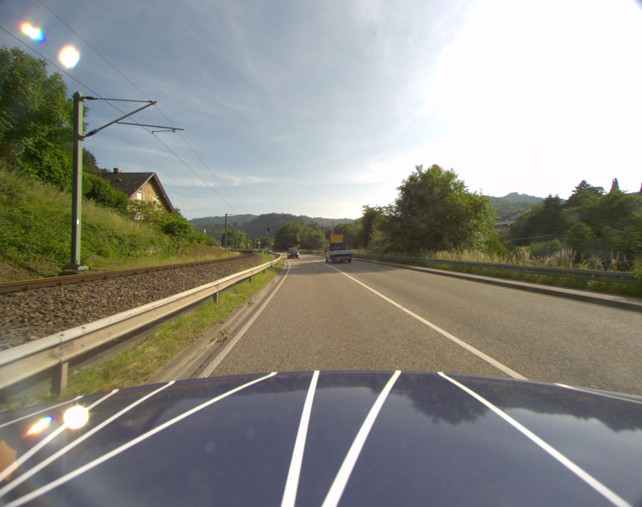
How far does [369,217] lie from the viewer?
4056cm

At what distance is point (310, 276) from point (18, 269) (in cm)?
1247

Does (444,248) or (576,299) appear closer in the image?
(576,299)

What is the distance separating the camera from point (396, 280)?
12012mm

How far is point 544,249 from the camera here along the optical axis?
74.9 m

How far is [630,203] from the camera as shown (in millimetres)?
69940

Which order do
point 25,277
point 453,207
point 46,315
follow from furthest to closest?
point 453,207, point 25,277, point 46,315

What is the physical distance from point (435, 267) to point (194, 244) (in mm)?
28897

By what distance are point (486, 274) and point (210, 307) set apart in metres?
11.9

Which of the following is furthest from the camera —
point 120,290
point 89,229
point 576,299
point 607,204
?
point 607,204

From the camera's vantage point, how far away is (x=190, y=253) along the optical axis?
2754cm

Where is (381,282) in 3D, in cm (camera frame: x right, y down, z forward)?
(298, 141, 1183)

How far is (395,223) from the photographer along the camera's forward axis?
27.4 metres

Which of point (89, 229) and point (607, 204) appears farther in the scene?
point (607, 204)

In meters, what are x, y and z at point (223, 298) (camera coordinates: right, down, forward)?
(-3.05, 1.41, 7.52)

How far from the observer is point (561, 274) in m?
8.25

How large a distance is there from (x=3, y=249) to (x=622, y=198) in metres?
119

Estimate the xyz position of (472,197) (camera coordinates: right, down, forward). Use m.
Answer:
(14.50, -5.38, 23.15)

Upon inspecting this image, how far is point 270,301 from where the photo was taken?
8.21m

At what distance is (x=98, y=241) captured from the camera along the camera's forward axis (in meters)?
16.0

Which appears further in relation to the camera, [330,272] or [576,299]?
[330,272]

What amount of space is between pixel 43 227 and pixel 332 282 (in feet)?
48.3

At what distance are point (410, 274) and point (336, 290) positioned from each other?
662 centimetres
